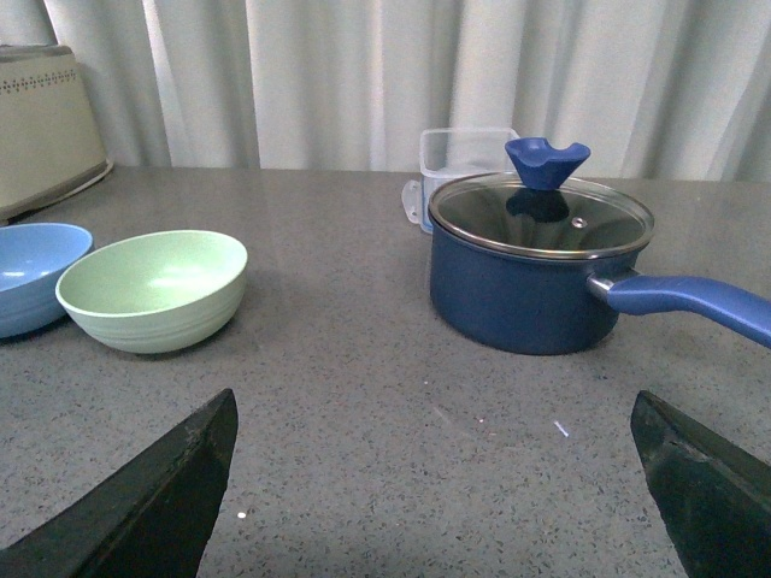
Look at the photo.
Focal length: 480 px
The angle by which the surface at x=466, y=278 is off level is 86°.
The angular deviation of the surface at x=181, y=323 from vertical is 16°.
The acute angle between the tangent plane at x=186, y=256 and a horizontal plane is 73°.
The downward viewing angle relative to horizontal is 30°.
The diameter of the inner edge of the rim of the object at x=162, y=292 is 12.8cm.
